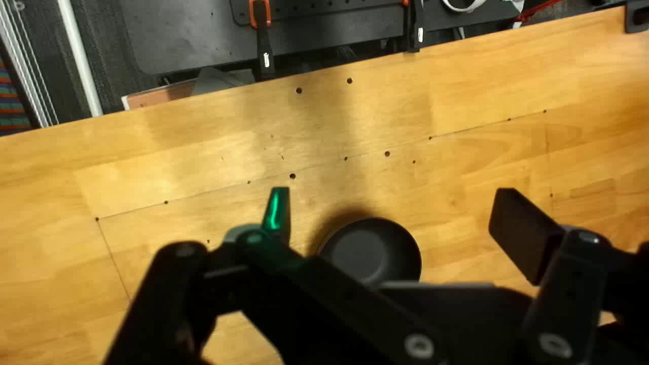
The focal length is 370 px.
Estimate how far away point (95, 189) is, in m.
0.563
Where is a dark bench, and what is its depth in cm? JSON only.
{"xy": [182, 36], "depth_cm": 62.1}
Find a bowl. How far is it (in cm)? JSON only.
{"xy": [363, 251], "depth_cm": 63.9}
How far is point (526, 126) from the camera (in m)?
0.651
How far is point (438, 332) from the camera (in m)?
0.073
